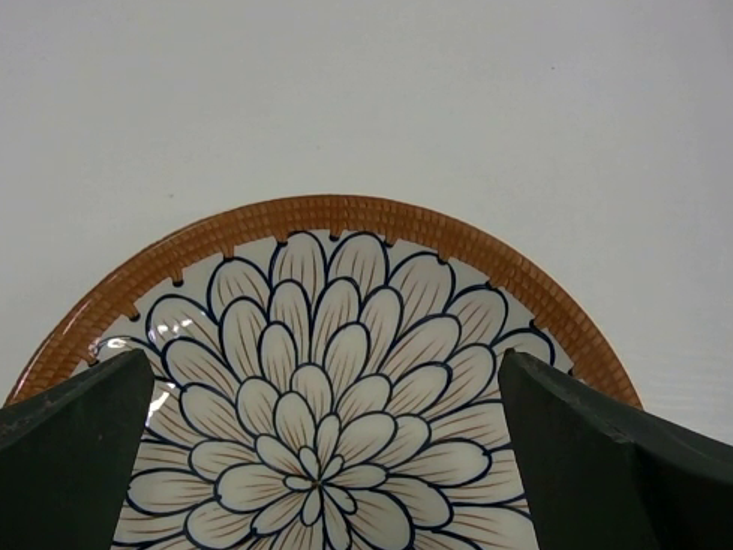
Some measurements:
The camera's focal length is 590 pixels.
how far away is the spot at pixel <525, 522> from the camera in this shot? about 18.3 centimeters
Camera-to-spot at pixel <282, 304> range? about 22.5 centimeters
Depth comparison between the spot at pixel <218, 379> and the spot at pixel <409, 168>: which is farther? the spot at pixel <409, 168>
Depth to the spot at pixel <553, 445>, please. about 11.1 centimeters
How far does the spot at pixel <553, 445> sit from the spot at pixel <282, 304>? about 13.4 centimeters
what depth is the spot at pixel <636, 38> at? about 32.5 centimeters
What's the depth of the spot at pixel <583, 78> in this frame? about 30.9 centimeters
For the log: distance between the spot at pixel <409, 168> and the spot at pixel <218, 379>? about 13.4 centimeters
